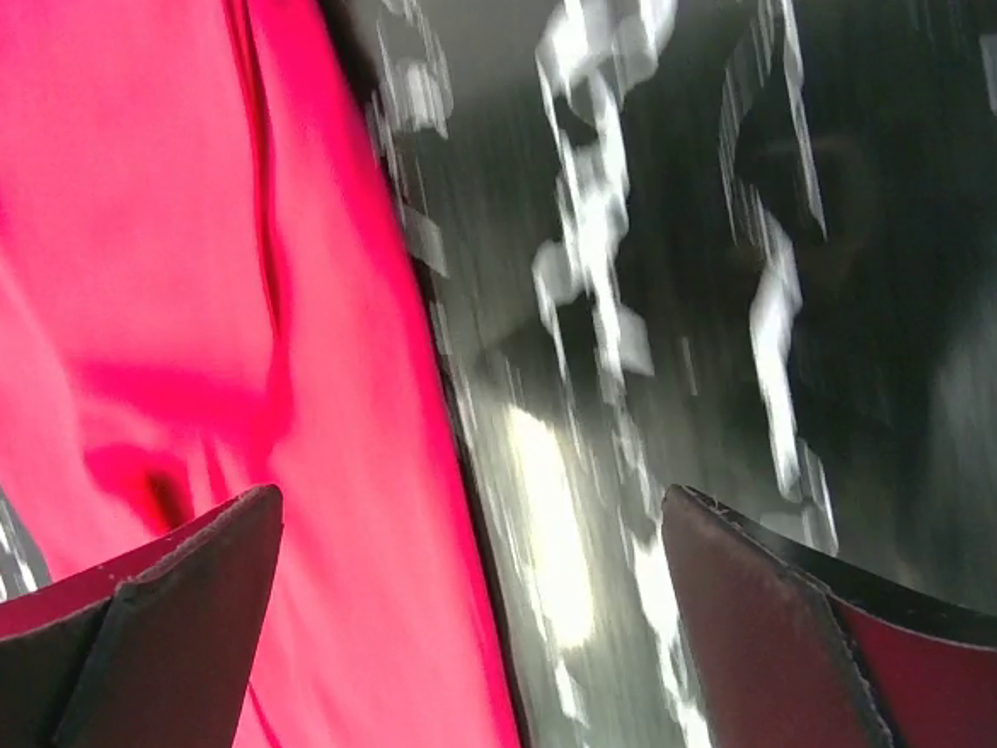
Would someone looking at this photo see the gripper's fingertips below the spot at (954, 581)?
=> No.
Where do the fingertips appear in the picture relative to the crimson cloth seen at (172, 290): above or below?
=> The fingertips appear below the crimson cloth seen at (172, 290) in the picture.
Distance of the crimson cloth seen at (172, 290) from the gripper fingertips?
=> Something like 128 millimetres.
